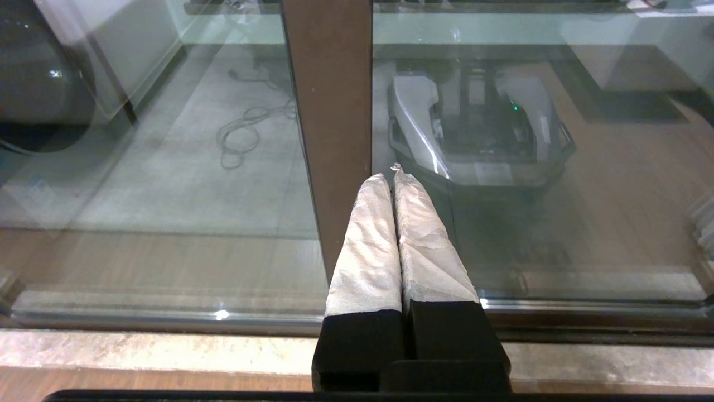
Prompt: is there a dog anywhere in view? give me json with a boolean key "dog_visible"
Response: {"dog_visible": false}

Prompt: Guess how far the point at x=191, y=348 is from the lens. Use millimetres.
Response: about 848 mm

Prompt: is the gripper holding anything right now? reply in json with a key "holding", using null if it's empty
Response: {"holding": null}

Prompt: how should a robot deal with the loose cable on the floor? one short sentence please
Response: lift it gently and coil it loosely, without yanking on it.

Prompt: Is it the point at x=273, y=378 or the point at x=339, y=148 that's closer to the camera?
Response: the point at x=339, y=148

